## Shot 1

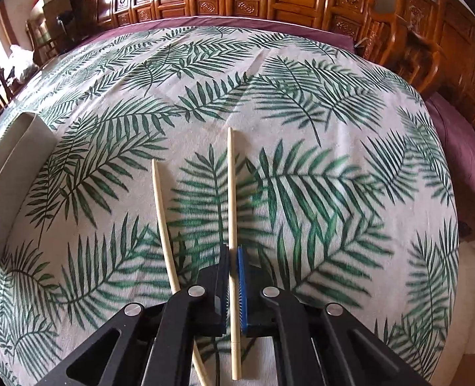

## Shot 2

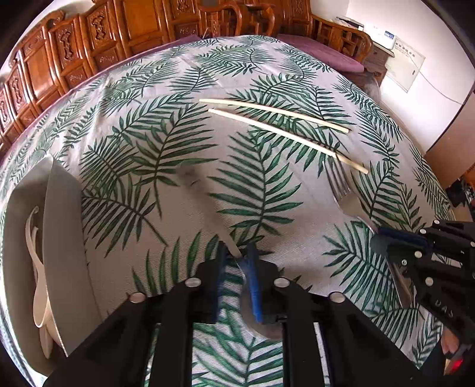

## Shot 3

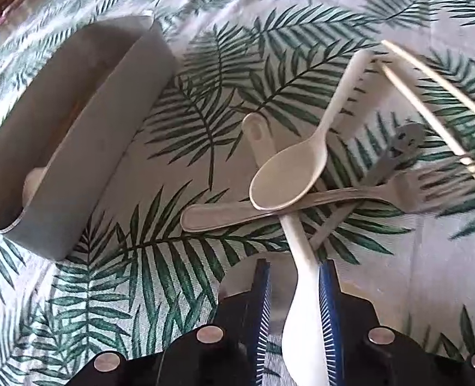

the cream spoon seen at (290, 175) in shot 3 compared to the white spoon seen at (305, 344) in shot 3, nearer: white spoon
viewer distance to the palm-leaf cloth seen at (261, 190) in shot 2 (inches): 6.0
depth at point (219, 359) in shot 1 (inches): 3.7
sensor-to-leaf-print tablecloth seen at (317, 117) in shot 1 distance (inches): 7.4
